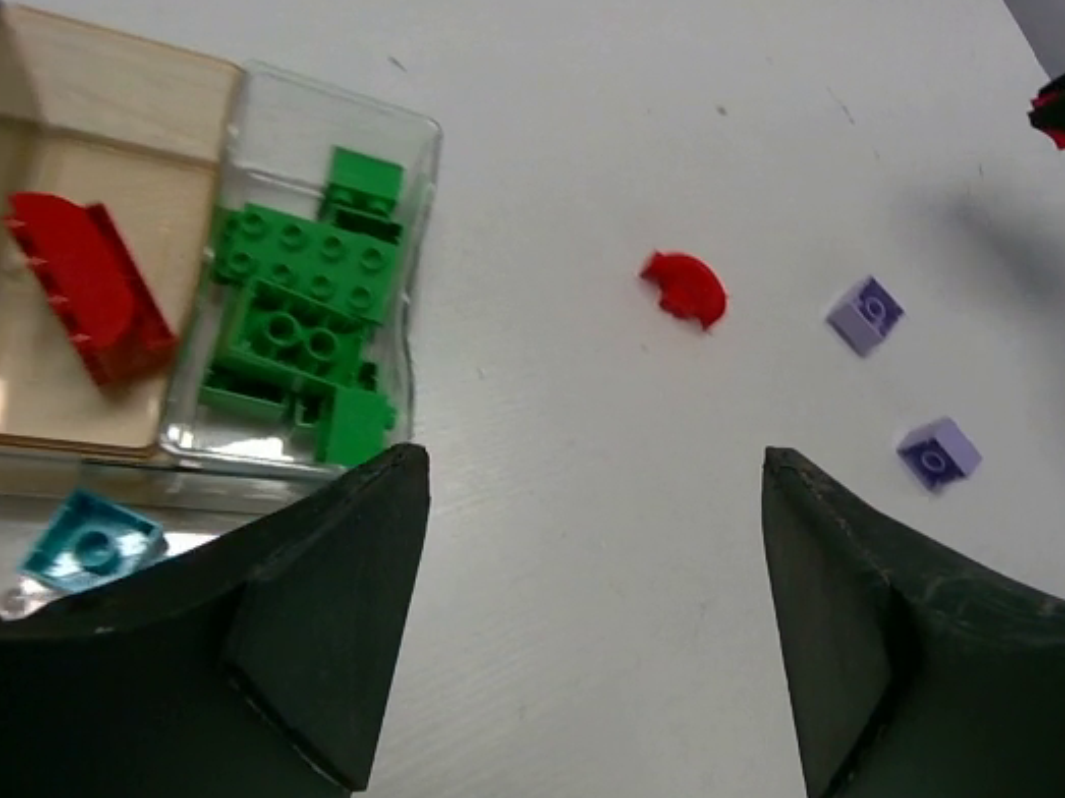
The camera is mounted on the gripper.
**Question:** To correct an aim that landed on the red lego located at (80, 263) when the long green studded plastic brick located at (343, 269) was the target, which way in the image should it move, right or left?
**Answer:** Right.

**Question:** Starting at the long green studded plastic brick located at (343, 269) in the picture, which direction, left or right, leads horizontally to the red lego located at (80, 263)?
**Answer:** Left.

